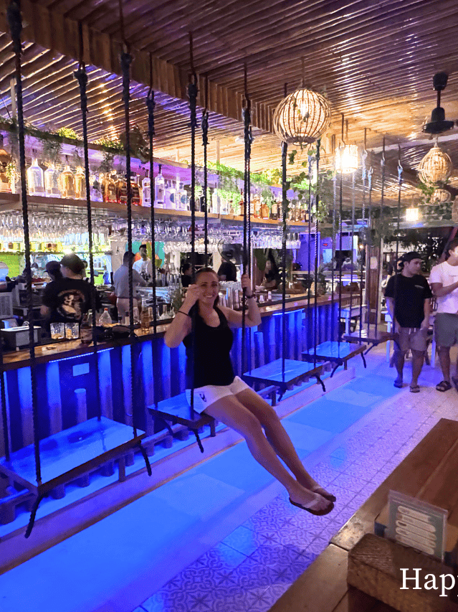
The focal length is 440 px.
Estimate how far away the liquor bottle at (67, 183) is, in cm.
337.9
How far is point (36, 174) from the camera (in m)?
3.312
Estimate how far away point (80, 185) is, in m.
3.408
